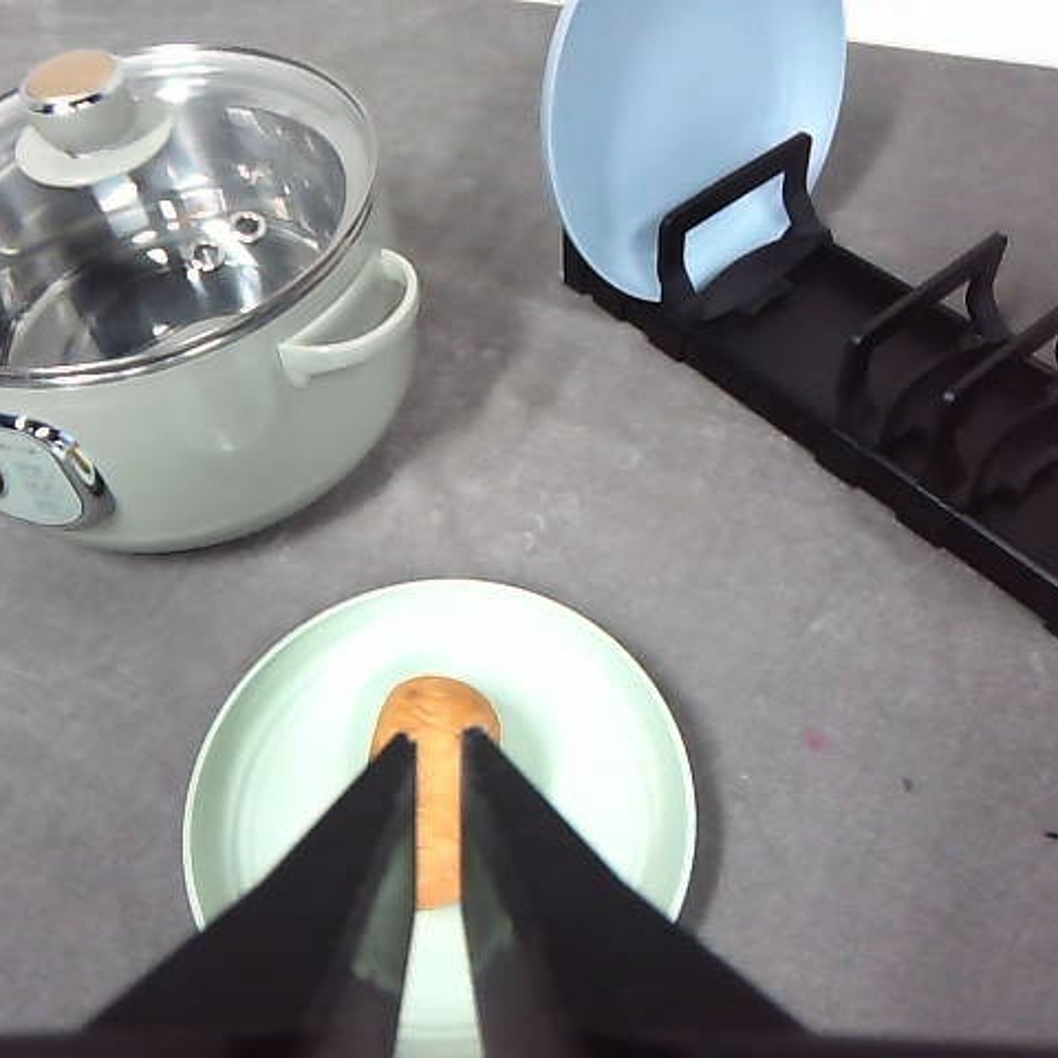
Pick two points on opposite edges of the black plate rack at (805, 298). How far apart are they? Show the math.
Real size ≈ 13.1 cm
Edge pixels: (832, 471), (1000, 236)
Size in pixels = √((1000 - 832)² + (471 - 236)²) = 289 px
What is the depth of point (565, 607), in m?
0.467
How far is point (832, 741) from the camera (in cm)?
41.4
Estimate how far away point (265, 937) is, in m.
0.069
